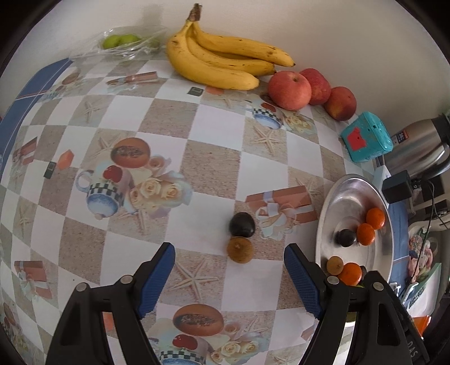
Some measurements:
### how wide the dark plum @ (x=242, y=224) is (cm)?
2.6

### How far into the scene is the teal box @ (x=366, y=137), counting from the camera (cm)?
22.3

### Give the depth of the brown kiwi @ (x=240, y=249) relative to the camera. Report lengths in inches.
6.1

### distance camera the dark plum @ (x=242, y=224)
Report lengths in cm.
16.6

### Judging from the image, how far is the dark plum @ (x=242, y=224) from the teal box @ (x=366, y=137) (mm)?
275

